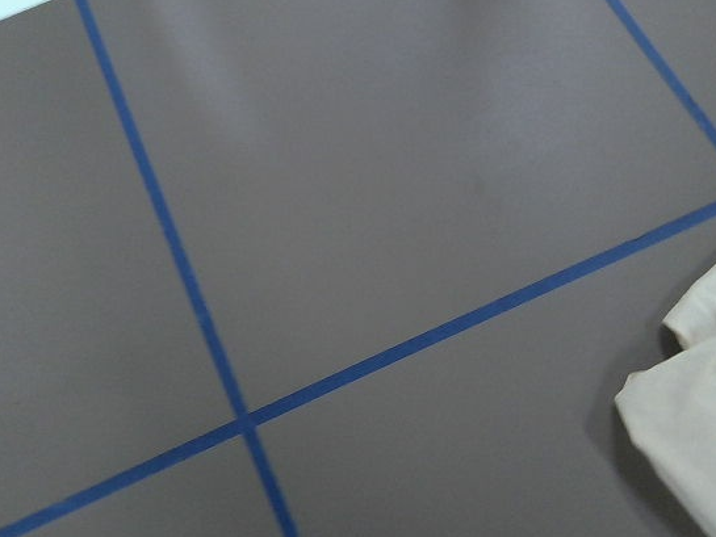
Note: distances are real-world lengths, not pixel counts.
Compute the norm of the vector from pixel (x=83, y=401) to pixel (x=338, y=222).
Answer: My estimate is 20.0 centimeters.
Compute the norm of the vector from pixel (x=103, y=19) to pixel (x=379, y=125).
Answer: My estimate is 23.5 centimeters.
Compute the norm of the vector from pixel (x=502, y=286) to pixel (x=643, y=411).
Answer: My estimate is 11.4 centimeters.
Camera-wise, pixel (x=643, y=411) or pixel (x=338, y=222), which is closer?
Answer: Pixel (x=643, y=411) is in front.
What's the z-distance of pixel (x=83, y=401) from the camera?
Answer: About 39.2 centimeters from the camera.
